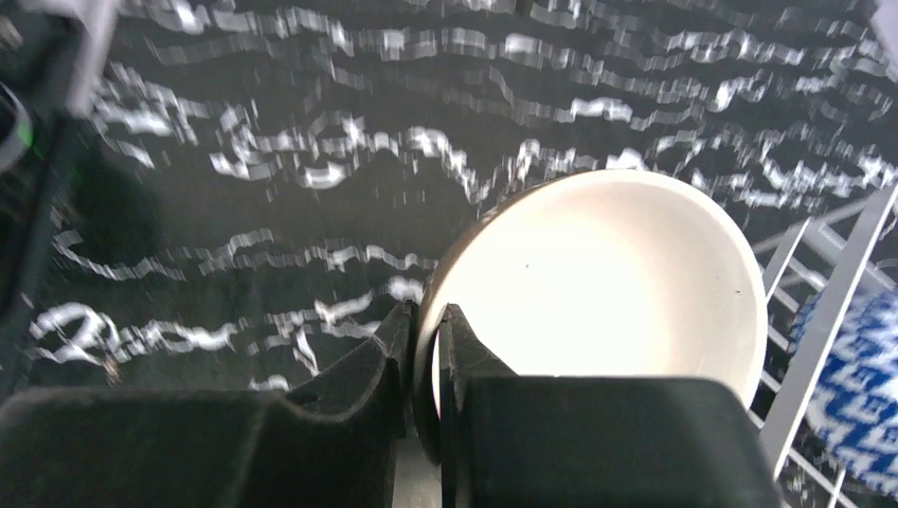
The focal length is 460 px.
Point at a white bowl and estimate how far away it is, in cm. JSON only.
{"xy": [599, 277], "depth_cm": 16.3}
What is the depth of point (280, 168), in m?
0.283
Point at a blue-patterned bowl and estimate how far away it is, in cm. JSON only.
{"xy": [852, 407], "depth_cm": 22.7}
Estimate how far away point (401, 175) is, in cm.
30.0
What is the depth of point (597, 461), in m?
0.030
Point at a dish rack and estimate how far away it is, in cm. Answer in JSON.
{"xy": [812, 261], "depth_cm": 29.1}
